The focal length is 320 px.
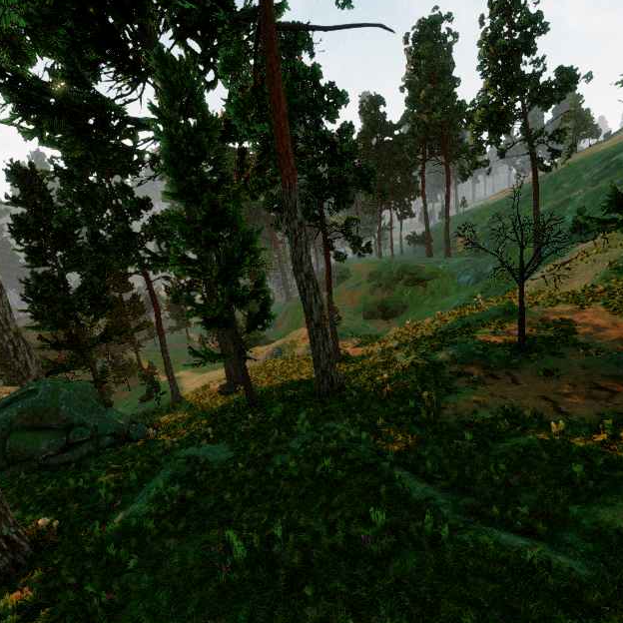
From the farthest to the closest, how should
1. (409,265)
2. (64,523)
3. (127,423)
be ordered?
(409,265)
(127,423)
(64,523)

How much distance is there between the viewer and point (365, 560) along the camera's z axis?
4335 millimetres

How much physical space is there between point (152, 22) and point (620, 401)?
33.0 meters

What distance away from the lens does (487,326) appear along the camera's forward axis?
54.1ft

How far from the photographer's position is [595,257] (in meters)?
19.2

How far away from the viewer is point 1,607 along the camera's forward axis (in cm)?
494

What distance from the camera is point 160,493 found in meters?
7.58

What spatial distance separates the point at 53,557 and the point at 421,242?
7551cm

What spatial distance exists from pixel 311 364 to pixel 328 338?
14.8 metres

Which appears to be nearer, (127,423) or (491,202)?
(127,423)

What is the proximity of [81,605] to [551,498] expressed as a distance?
784 centimetres

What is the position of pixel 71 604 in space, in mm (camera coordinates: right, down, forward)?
(-3683, 4497, 4926)

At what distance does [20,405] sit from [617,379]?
22.9 metres

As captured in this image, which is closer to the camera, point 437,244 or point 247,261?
point 247,261

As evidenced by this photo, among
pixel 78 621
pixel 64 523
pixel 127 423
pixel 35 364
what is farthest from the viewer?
pixel 35 364

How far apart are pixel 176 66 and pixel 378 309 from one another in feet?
147

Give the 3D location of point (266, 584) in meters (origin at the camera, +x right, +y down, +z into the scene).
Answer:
(-0.62, 3.72, 4.36)

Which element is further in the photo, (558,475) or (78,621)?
(558,475)

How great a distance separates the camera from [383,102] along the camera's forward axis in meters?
58.3

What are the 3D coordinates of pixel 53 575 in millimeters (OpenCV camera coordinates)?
(-4672, 4782, 5815)

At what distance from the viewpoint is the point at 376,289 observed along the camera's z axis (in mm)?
58924

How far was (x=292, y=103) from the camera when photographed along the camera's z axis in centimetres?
1599

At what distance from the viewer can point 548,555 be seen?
13.1 feet
